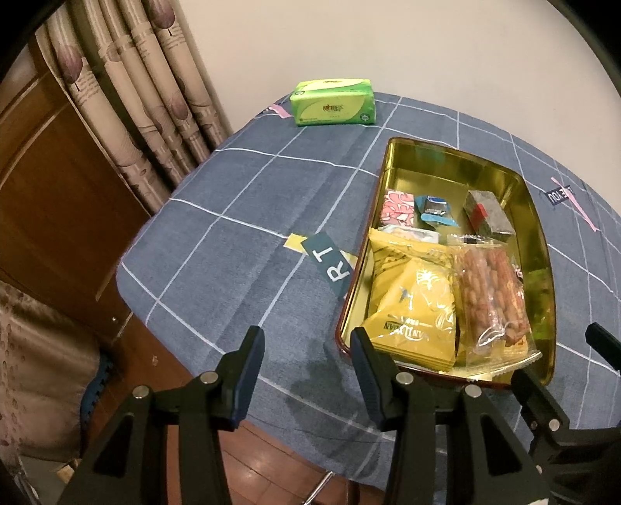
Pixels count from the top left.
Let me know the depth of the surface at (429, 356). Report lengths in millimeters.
It's 128 millimeters away.

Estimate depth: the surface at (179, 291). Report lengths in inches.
Looks like 9.0 inches.

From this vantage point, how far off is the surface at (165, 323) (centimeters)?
21.3 centimeters or so.

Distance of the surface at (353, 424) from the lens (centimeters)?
It's roughly 14.6 centimeters from the lens.

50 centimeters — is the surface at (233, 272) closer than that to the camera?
Yes.

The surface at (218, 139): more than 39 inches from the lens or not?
No.

